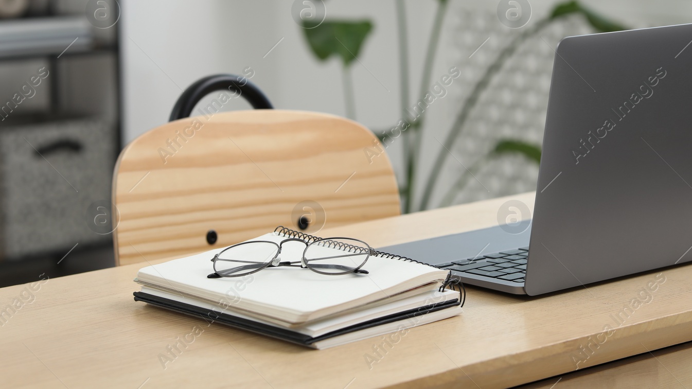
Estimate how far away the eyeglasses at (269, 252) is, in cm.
205.0
